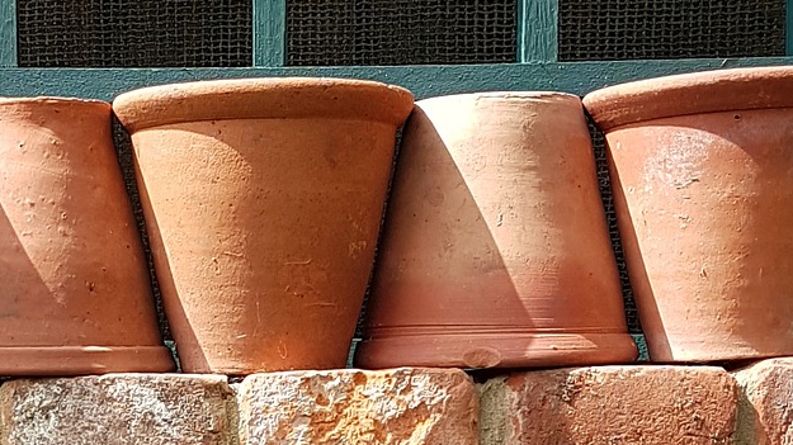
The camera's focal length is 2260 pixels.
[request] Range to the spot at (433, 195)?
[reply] 104.5 cm.
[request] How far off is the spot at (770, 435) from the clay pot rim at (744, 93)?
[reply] 15.5 cm.
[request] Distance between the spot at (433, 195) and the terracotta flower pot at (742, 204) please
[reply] 13.9 cm.
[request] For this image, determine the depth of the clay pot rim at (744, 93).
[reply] 101.8 cm.
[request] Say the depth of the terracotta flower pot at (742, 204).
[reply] 102.4 cm.
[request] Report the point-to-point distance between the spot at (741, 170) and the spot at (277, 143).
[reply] 21.1 cm.
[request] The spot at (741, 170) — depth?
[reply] 102.4 cm.
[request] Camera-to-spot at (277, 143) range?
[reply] 102.2 cm.
